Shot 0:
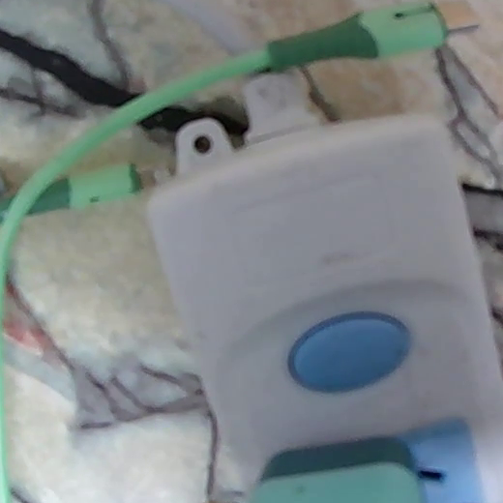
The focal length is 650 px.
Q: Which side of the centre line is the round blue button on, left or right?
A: Right
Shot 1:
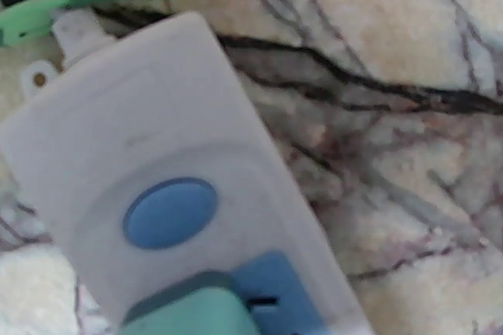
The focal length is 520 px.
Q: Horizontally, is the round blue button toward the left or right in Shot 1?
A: Left
